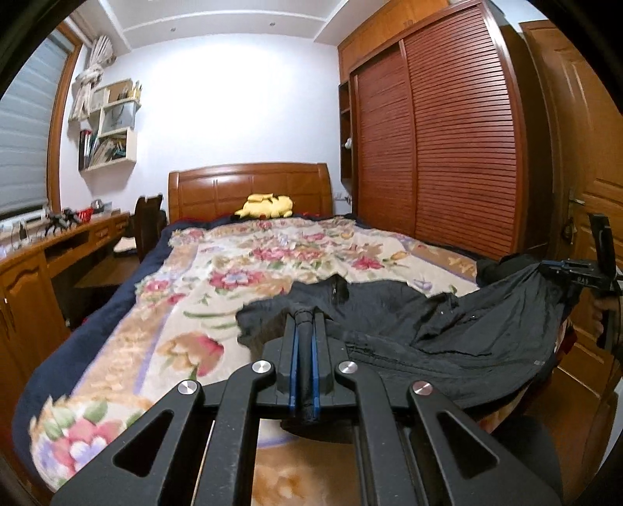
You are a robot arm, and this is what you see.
Prompt: how far away is point [286, 153] from the camera in this shot
Response: roughly 1.98 m

Prompt: What is the Euclidean distance between point [367, 436] and point [286, 153]?
Response: roughly 2.19 m

Prompt: How far is point [206, 183] from where the picture was taken?
Response: roughly 1.77 m

Prompt: How far off is point [402, 113] from whoever took this picture?
Response: roughly 1.20 m

Prompt: camera to point [367, 436] longer than camera to point [318, 250]? (yes/no)
Response: no

Prompt: Work out how far point [320, 136] is from the camera's viewpoint.
Response: roughly 2.03 m

Prompt: distance from point [318, 250] to point [298, 170]?
Response: roughly 1.17 m

Prompt: Find the distance between point [298, 170] and the camera.
Response: roughly 2.02 m

